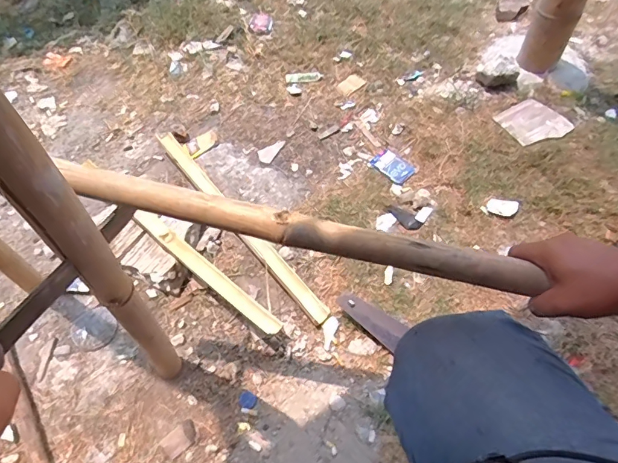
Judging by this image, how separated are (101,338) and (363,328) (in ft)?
1.78

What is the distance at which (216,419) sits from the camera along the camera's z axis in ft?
2.66

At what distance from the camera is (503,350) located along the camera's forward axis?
1.599 ft

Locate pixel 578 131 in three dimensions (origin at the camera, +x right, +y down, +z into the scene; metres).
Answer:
(0.721, -0.269, 1.164)

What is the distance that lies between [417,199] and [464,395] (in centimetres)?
69.5

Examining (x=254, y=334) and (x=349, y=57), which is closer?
(x=254, y=334)

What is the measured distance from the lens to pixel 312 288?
97.3 centimetres

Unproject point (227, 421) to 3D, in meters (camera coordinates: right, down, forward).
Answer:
(-0.151, 0.352, 0.807)

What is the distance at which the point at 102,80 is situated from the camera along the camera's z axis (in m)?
1.35

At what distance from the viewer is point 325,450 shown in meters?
0.77

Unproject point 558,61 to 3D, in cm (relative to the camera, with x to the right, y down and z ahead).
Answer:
(70.1, -47.9, 122.1)

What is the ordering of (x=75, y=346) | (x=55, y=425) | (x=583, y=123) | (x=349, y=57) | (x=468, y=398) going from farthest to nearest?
1. (x=349, y=57)
2. (x=583, y=123)
3. (x=75, y=346)
4. (x=55, y=425)
5. (x=468, y=398)

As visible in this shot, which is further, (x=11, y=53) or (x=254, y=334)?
(x=11, y=53)

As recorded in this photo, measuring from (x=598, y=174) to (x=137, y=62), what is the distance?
1343 mm

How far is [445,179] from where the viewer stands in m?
1.11

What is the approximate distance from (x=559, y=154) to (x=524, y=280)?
0.82 metres

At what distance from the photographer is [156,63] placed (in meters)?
1.35

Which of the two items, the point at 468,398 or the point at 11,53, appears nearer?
the point at 468,398

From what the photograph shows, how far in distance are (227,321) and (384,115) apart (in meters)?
0.73

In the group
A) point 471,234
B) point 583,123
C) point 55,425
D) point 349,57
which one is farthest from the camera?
point 349,57

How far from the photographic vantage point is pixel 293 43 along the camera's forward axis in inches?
55.16

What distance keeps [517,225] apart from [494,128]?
0.29 meters

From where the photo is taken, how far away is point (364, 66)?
4.415 ft
